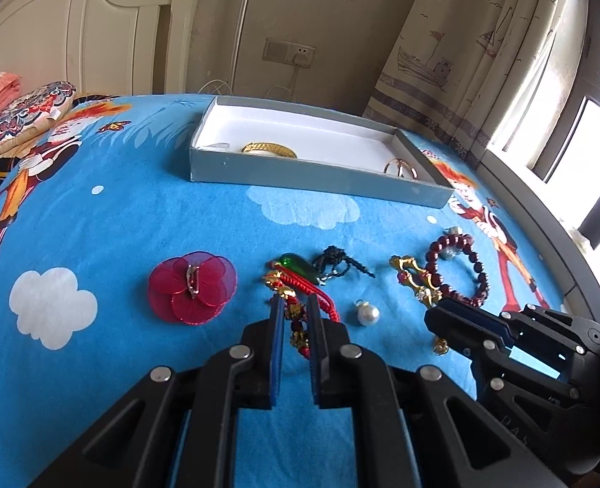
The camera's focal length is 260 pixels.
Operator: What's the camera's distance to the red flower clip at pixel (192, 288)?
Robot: 4.8in
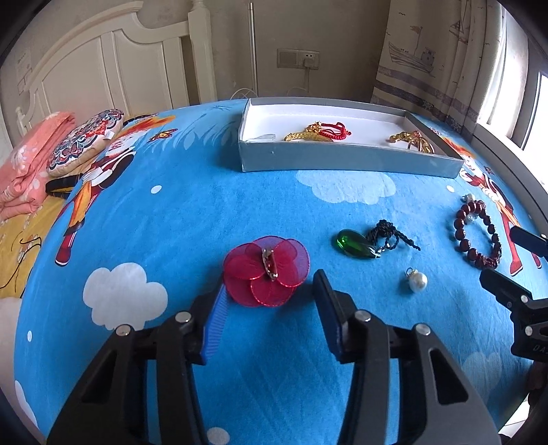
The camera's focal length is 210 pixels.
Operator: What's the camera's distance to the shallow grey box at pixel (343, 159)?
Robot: 7.6in
